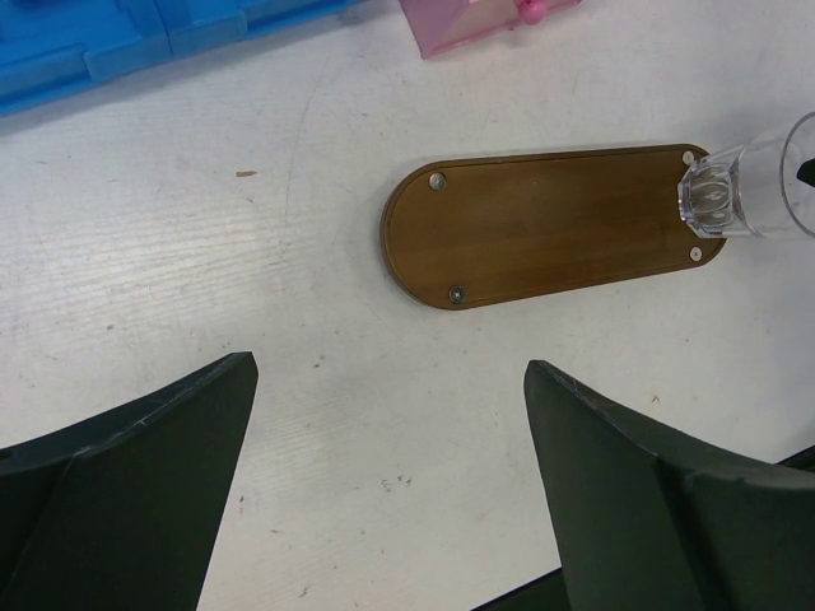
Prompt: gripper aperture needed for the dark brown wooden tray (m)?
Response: 0.098 metres.

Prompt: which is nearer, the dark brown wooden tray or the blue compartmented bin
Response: The blue compartmented bin.

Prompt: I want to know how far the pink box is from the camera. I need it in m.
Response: 0.312 metres.

